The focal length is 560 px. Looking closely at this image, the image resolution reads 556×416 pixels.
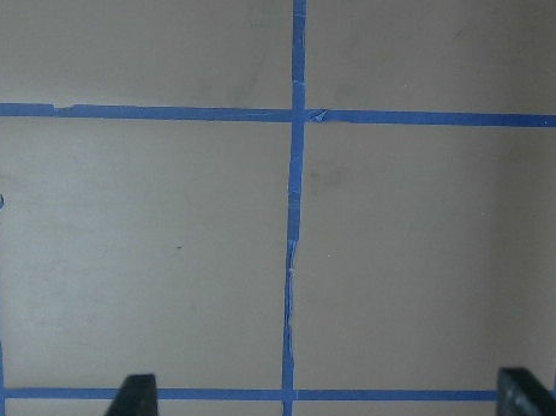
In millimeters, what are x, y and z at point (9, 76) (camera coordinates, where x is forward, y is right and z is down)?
(428, -207, -102)

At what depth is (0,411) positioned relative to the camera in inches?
19.26

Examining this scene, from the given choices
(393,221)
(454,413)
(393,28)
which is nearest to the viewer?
(393,28)

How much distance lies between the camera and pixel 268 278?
46.9cm

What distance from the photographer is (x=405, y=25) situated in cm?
42.7

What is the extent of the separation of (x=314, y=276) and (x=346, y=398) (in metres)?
0.116

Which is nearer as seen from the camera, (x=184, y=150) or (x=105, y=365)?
(x=184, y=150)

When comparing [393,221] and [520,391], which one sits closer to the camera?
[520,391]

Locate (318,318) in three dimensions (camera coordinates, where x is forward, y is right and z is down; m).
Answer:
(0.478, 0.035, 0.093)

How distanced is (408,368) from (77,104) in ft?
1.157

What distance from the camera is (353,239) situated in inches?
18.25

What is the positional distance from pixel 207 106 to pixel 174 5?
0.080 m

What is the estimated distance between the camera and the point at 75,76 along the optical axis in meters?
0.429

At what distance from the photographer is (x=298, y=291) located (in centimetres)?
47.2

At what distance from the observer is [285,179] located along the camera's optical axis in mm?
451

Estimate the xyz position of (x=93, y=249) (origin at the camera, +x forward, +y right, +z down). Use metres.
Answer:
(0.460, -0.151, 0.034)

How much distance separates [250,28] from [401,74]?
124 mm

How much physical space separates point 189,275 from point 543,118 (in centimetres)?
31.5

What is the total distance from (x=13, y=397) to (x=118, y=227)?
0.586 feet

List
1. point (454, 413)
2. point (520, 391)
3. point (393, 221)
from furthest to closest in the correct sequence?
1. point (454, 413)
2. point (393, 221)
3. point (520, 391)

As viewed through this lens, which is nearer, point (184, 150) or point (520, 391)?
point (520, 391)

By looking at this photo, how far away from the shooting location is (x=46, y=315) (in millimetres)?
471

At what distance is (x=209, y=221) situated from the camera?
45.7 centimetres
